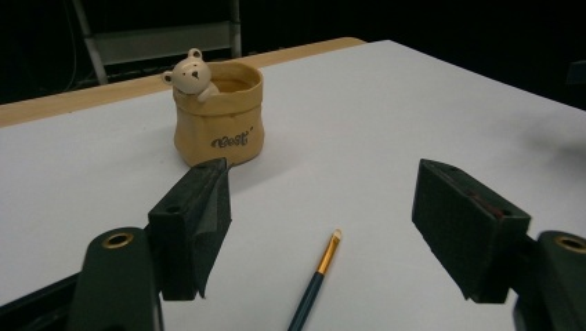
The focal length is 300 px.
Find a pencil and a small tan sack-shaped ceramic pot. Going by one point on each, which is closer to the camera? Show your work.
Pencil: pixel (310, 294), depth ≈ 19.2 cm
Small tan sack-shaped ceramic pot: pixel (219, 130), depth ≈ 25.4 cm
Depths: 19.2 < 25.4
Closer: pencil
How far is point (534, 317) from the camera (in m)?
0.061
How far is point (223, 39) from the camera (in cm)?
173.6
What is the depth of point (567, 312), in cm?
5.0
